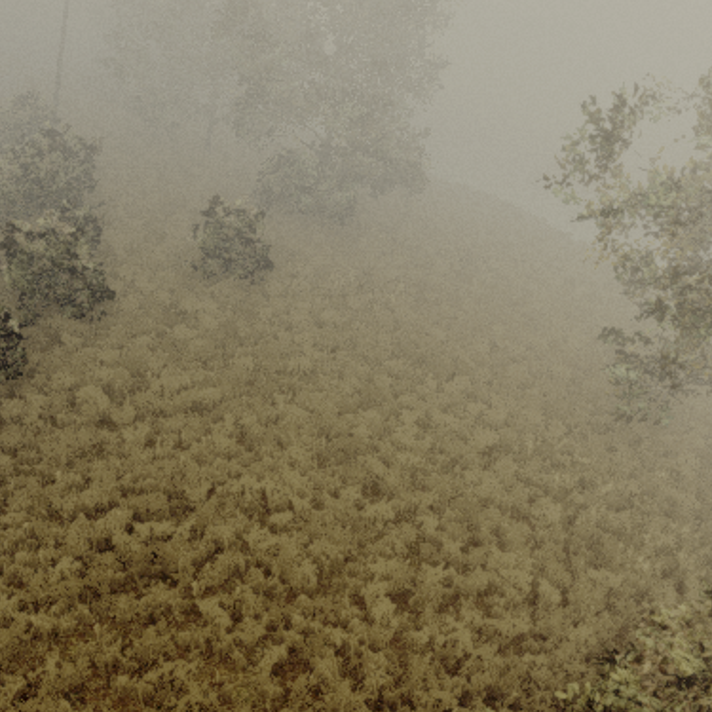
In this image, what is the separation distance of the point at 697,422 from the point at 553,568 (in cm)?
947

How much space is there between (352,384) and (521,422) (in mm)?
4560

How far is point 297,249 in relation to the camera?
25737 mm

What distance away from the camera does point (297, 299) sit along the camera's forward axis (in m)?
20.3

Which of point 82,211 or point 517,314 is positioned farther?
point 517,314

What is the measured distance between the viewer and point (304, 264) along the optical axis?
23.1 m

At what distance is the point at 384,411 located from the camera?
15264 millimetres

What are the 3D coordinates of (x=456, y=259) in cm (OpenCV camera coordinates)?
(484, -457, 2884)

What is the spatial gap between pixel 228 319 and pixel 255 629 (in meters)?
10.1

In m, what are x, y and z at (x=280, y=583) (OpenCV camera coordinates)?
(-1.22, 3.73, 9.87)

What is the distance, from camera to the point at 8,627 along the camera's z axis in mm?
8581

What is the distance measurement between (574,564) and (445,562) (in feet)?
9.39

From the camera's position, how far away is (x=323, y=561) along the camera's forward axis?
1037 centimetres

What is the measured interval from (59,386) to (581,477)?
38.9 feet

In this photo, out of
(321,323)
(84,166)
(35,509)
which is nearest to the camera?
(35,509)

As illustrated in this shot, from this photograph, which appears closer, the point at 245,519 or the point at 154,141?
the point at 245,519

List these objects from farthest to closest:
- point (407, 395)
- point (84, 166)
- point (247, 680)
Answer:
point (84, 166) > point (407, 395) > point (247, 680)

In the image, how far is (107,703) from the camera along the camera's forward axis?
25.6ft

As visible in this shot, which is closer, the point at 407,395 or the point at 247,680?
the point at 247,680

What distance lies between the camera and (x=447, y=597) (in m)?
10.4

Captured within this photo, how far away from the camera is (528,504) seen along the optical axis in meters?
13.0

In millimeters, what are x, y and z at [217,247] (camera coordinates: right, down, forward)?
(-4525, -3549, 20306)
